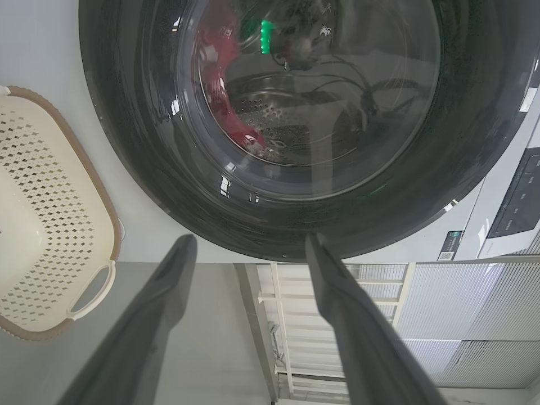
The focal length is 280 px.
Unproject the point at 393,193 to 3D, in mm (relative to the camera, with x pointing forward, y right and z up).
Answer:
(388, 169, 12)

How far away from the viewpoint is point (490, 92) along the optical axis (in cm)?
30.0

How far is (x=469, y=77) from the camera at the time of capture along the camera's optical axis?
0.304 m

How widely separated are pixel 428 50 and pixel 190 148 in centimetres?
31.3

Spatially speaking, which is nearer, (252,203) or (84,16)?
(84,16)

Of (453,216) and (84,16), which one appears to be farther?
(453,216)

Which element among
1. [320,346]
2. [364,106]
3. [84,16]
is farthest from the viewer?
[320,346]

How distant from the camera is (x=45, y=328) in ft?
1.073

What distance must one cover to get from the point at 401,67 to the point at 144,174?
36.0 centimetres

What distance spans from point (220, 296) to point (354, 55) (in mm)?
1346

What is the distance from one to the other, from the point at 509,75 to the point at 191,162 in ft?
1.231

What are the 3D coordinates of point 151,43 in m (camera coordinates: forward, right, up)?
(0.310, -0.136, 0.183)

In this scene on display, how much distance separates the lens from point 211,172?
1.343 feet

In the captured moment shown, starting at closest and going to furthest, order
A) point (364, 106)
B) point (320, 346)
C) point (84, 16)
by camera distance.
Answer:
point (84, 16), point (364, 106), point (320, 346)

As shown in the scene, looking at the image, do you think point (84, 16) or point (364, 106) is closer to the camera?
point (84, 16)

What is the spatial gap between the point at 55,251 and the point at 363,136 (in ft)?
1.842

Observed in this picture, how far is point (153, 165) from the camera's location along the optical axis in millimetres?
379

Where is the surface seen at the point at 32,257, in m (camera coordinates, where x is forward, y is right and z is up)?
(0.445, -0.424, -0.097)

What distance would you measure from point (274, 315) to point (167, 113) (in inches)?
74.53

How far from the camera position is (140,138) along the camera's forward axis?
36.0cm

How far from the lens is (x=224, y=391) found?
1.379 meters

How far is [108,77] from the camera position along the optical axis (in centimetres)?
31.9

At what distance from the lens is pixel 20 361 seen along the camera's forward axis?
0.413 meters
